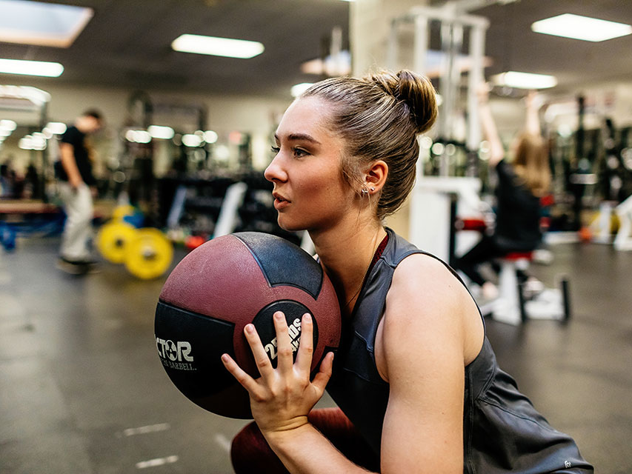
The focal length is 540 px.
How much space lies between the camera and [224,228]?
237 inches

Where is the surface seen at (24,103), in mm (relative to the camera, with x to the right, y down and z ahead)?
(-4684, -2147, 8869)

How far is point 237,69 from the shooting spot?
373 inches

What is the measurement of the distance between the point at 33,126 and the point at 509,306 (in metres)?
10.1

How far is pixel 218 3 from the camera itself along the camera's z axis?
5934mm

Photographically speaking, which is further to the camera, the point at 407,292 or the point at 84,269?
the point at 84,269

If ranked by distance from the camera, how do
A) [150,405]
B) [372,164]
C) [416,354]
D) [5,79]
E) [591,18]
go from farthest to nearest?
[5,79]
[591,18]
[150,405]
[372,164]
[416,354]

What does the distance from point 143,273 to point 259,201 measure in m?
1.80

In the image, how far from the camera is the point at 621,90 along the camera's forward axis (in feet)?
22.7

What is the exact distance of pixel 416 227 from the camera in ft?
14.0

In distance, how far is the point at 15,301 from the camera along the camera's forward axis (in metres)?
3.83

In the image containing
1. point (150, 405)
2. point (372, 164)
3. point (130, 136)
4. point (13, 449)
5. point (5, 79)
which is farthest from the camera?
point (5, 79)

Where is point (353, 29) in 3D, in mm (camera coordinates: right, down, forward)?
(356, -1995, 5215)

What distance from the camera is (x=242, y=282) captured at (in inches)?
32.3

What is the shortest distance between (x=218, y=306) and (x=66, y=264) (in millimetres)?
5063

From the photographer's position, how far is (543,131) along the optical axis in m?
8.57

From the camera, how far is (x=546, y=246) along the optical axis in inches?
304

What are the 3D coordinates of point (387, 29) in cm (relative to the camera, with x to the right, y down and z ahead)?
(62, -181, 475)

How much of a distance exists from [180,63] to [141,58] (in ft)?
2.10

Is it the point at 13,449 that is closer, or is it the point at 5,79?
the point at 13,449

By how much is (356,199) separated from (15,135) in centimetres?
1515

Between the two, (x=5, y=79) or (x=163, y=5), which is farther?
(x=5, y=79)

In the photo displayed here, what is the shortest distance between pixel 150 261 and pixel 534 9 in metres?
4.60
